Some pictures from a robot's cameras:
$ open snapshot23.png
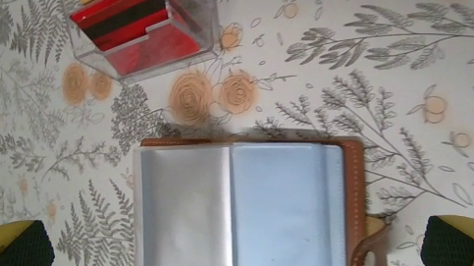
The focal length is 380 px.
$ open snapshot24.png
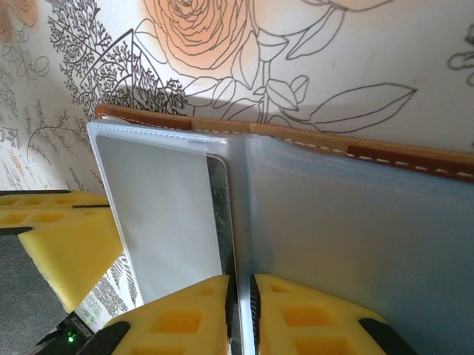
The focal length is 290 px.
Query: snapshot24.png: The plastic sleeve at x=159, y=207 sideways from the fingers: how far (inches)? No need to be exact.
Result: For the plastic sleeve at x=159, y=207: 1 in to the left.
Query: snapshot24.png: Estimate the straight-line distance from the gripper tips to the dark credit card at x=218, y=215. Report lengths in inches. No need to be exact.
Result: The fingertips are 1 in from the dark credit card at x=218, y=215.
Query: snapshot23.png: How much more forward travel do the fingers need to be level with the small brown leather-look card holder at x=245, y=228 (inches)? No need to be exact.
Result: Approx. 4 in.
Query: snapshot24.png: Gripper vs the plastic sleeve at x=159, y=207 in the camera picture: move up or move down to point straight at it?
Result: Up from the camera's view.
